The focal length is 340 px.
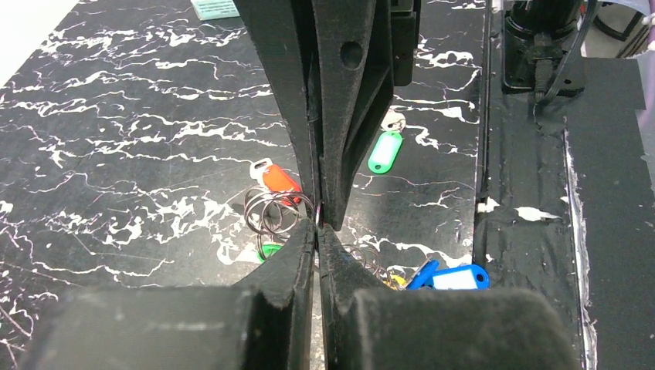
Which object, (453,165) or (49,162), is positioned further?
(49,162)

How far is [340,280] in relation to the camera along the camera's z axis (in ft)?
0.266

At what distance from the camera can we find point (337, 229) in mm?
156

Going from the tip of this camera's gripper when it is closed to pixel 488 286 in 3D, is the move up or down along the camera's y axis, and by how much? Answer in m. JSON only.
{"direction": "down", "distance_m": 0.056}

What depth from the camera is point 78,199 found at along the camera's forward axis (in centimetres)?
37.4

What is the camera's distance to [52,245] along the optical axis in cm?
34.9

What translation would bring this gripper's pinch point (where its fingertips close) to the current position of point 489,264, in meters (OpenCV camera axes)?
(0.133, 0.042, 0.109)

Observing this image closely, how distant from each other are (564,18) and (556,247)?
0.767 ft

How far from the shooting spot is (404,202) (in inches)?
11.59

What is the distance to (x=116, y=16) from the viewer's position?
564 mm

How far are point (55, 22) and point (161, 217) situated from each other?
525mm

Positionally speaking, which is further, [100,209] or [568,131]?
[100,209]

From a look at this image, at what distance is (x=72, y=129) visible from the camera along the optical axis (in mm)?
438

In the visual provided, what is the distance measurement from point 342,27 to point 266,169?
0.243m

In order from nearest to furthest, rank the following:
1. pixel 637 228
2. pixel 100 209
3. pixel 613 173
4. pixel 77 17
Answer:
pixel 637 228 → pixel 613 173 → pixel 100 209 → pixel 77 17

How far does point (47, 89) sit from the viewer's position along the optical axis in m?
0.498

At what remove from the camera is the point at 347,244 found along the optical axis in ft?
0.935

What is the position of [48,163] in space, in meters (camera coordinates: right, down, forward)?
(-0.343, -0.031, 0.414)

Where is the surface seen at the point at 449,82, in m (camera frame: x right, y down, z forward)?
(0.134, -0.112, 0.350)

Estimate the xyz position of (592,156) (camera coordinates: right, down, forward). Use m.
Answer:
(0.229, -0.027, 0.279)

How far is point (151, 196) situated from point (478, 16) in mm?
425

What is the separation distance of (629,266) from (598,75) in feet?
0.620

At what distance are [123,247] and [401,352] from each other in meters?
0.366

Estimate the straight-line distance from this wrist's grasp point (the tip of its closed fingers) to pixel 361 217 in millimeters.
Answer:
151

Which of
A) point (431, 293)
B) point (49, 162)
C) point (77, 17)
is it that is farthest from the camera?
point (77, 17)

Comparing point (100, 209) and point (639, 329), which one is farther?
point (100, 209)

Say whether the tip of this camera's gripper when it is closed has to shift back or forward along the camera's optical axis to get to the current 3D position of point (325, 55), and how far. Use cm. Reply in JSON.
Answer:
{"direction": "back", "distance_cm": 4.1}
